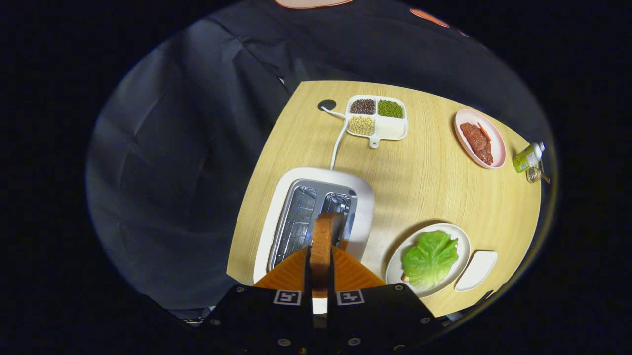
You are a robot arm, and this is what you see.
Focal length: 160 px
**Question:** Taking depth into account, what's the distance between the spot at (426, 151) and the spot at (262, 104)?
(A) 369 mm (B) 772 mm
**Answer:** B

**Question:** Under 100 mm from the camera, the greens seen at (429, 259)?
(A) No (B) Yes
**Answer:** A

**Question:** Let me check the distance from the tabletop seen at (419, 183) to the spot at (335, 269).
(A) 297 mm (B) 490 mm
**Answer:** A

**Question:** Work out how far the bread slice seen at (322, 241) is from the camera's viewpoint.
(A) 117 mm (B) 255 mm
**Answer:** A

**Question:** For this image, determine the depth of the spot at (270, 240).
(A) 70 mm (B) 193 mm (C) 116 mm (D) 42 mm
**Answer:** B

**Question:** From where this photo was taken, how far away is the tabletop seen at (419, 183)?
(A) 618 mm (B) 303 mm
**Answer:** B

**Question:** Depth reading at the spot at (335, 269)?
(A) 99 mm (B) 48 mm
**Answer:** A

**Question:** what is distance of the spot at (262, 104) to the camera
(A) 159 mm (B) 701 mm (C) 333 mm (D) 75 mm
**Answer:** B

